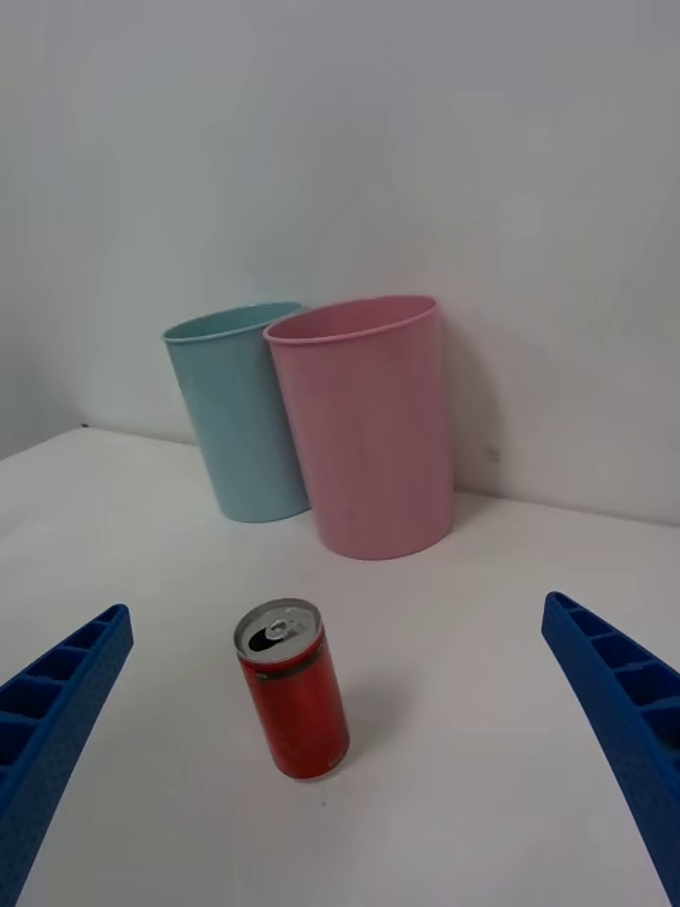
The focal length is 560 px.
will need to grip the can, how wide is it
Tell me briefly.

Something like 1.9in.

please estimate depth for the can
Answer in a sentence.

The depth is 11.9in.

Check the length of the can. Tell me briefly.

About 4.4in, I think.

